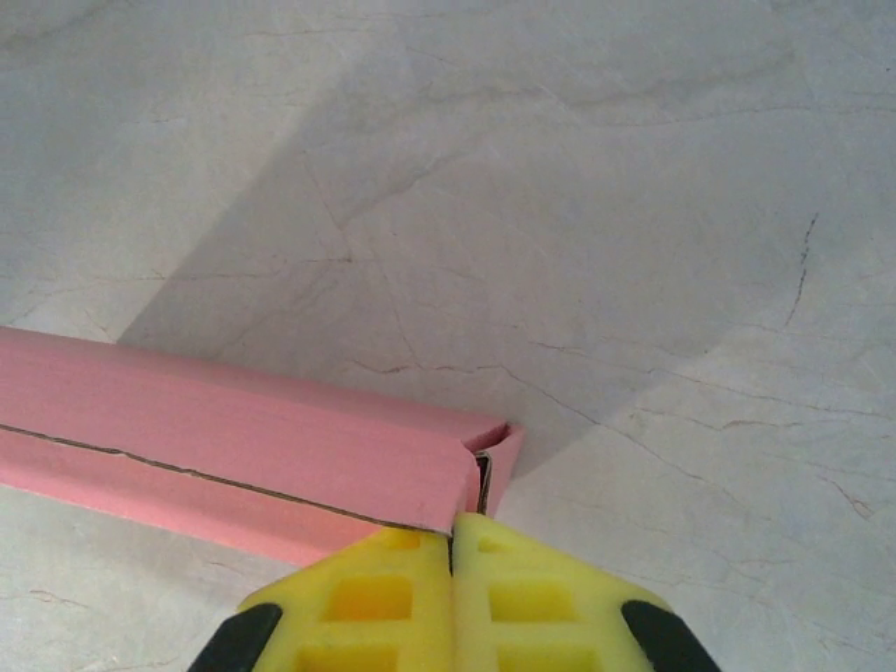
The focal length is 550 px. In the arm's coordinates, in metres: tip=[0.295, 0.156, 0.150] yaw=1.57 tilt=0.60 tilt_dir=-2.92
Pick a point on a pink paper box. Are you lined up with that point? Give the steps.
Pink paper box: pixel (282, 468)
Going straight down, the gripper lands at: (499, 467)
Gap right in the image: about -0.028 m
Gap up in the image: about 0.013 m
Image right, in the arm's axes = (cos(yaw), sin(yaw)) = (cos(1.57), sin(1.57)) = (0.001, 1.000)
Image up, in the arm's axes = (-sin(yaw), cos(yaw)) = (-1.000, 0.001)
Move = gap right * image right + gap up * image up = -0.028 * (0.001, 1.000) + 0.013 * (-1.000, 0.001) = (-0.013, -0.028) m
New position = tip + move = (0.295, 0.156) + (-0.013, -0.028) = (0.282, 0.128) m
Length of the move = sqrt((-0.013)^2 + (-0.028)^2) = 0.031 m
Lined up (within 0.02 m)? 0.031 >= 0.02, so no
